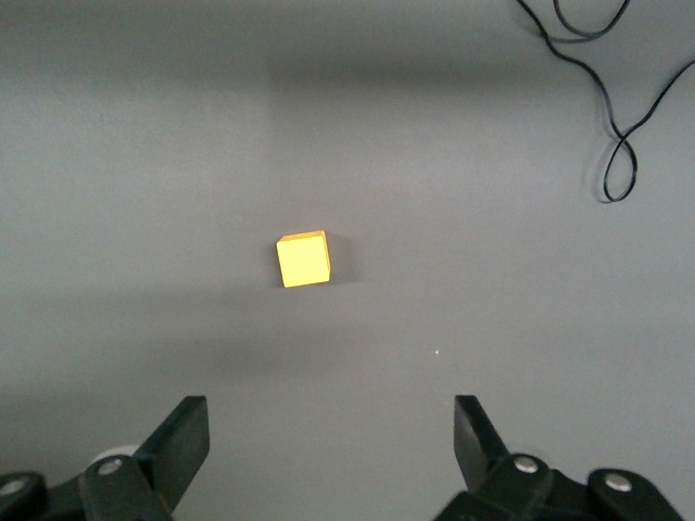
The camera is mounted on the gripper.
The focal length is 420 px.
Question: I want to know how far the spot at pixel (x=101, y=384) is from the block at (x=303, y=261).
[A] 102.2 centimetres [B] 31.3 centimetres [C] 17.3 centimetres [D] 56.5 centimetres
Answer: B

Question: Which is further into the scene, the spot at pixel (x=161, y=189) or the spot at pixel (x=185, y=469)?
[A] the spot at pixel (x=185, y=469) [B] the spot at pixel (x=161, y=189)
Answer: B

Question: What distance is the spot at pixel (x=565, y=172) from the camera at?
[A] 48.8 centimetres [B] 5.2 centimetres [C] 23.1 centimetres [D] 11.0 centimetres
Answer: A

